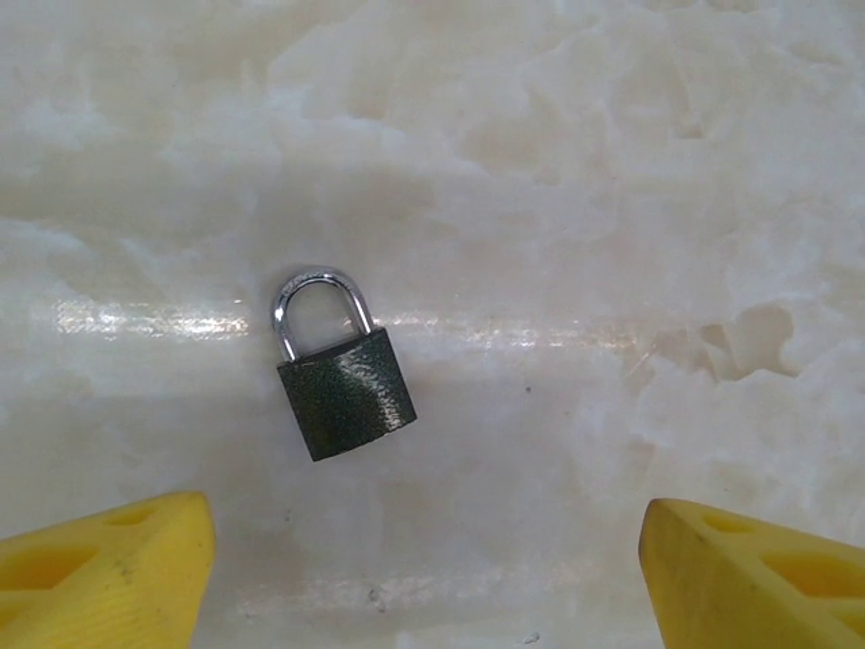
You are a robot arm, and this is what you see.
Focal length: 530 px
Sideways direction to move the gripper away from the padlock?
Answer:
right
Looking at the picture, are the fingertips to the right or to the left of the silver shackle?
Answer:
right
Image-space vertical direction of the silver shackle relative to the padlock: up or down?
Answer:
up
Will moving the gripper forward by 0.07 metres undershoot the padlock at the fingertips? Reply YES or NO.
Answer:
NO
